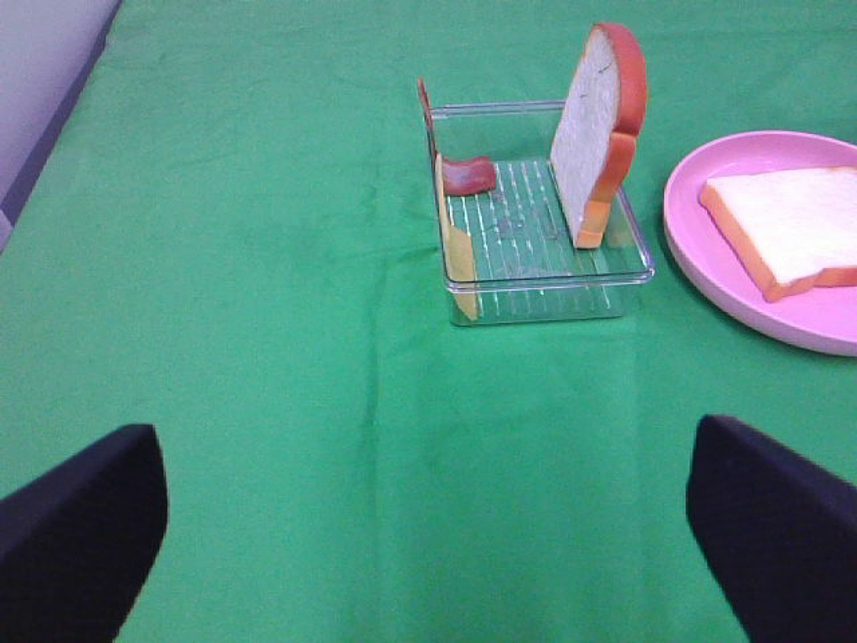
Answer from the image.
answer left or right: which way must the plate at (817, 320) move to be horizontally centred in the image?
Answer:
left
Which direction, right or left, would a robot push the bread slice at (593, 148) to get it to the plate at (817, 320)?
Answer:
right
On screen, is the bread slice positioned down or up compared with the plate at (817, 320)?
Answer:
up
